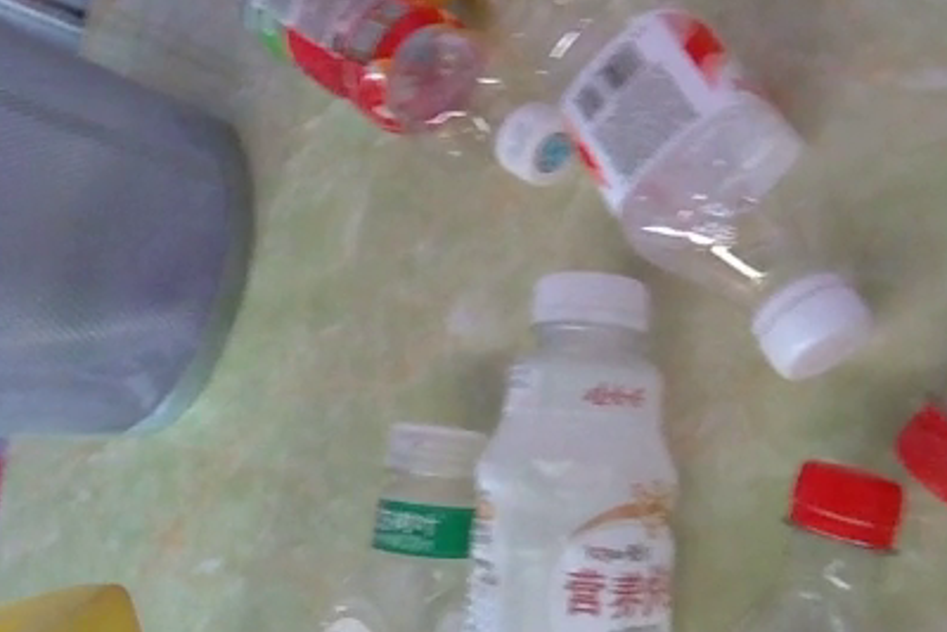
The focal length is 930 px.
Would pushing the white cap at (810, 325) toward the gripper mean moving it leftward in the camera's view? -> Yes.
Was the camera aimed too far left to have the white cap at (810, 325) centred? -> Yes.
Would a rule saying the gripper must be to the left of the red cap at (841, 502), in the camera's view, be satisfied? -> Yes.
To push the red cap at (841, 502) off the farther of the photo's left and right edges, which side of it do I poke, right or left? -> Right.
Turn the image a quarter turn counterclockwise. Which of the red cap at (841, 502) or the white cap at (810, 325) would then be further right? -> The red cap.
